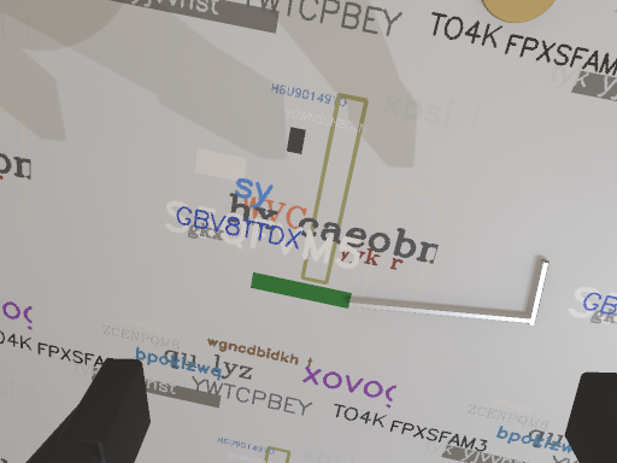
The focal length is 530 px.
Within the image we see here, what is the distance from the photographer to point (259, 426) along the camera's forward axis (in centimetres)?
24.3

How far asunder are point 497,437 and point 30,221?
0.711 ft

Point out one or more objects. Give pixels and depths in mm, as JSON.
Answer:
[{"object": "hex key", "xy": [470, 314], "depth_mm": 209}]

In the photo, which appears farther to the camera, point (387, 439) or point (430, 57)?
point (387, 439)

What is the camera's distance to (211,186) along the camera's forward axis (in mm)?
205

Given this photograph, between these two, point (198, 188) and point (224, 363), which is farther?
point (224, 363)

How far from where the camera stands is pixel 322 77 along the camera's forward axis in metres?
0.186

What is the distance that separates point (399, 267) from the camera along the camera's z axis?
0.209m

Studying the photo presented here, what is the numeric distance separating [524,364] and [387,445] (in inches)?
2.78

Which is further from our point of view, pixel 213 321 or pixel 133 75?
pixel 213 321

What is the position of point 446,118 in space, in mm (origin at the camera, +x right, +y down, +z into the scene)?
(48, -39, 187)

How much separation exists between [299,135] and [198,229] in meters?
0.056

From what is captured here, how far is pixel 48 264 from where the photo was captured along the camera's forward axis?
224 millimetres

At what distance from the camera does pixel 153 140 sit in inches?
7.90

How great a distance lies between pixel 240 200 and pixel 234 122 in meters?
0.030

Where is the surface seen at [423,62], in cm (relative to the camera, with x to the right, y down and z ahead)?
(3.9, -5.7, 18.1)

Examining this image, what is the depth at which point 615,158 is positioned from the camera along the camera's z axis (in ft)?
0.611

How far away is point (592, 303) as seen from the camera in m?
0.206
